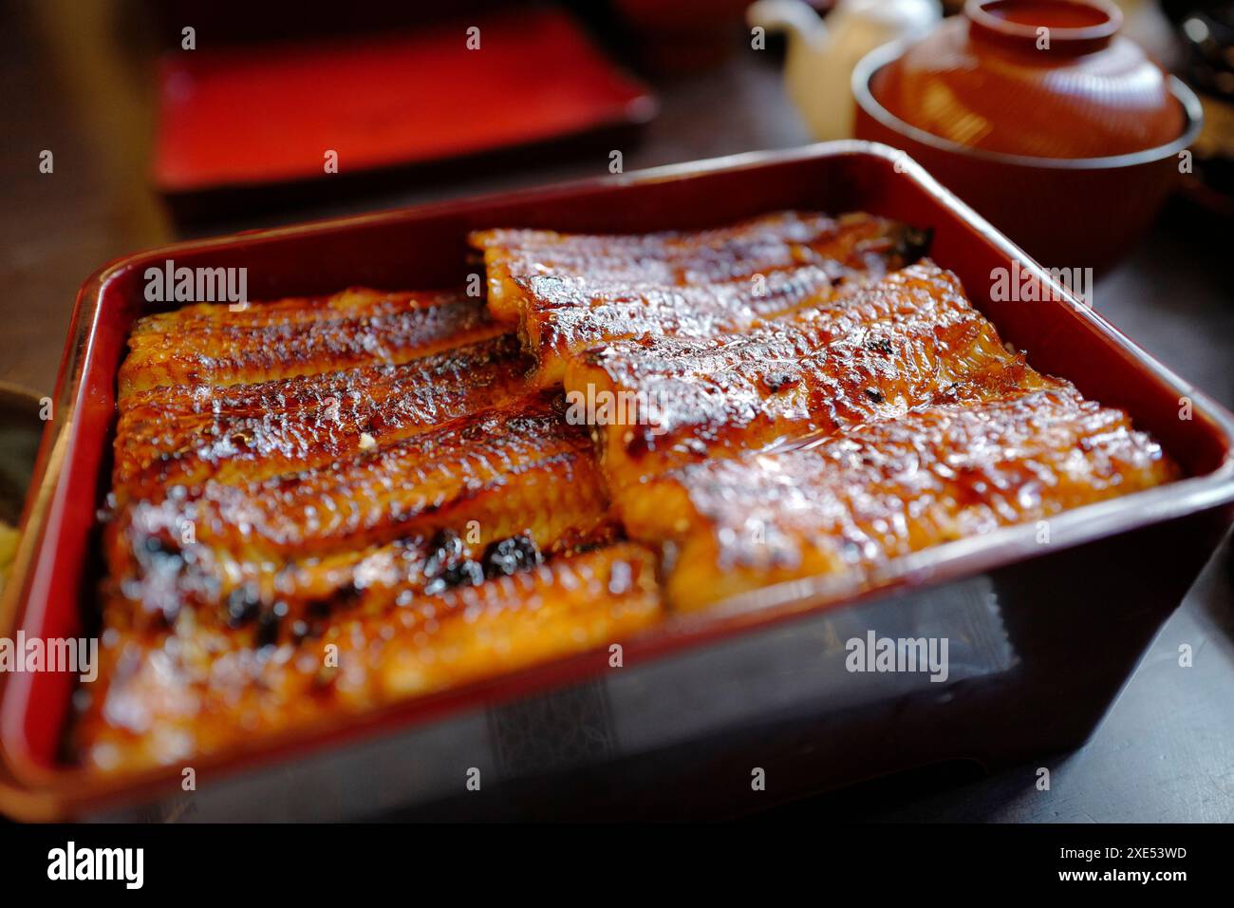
Seen from the camera, the red lacquer tray at column 383, row 101 lies at a depth of 41.2 cm.
Of the pair the grilled eel fillet at column 863, row 425 and the point at column 642, row 697, the one farther out is the grilled eel fillet at column 863, row 425.
The distance between the camera and the point at column 498, row 62 comes out to 43.5 cm.
The point at column 166, row 700 sits 18.9 cm from the camera.
From the lens, the point at column 177, row 609 is about 20.0 cm away.
Between the red lacquer tray at column 383, row 101 and the grilled eel fillet at column 863, row 425, the distance is 25.1 cm.
